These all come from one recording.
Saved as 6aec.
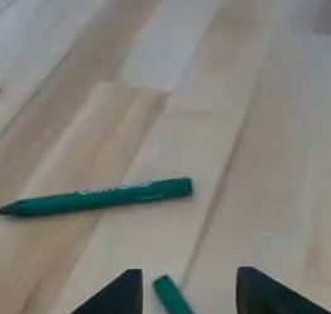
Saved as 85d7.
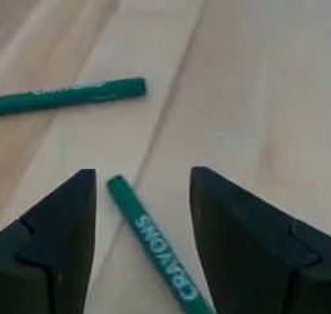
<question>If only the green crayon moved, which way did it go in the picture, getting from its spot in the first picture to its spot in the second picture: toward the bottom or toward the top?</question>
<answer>Toward the top.</answer>
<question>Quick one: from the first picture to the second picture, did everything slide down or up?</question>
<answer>Up.</answer>
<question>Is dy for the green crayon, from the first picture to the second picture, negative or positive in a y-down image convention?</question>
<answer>Negative.</answer>
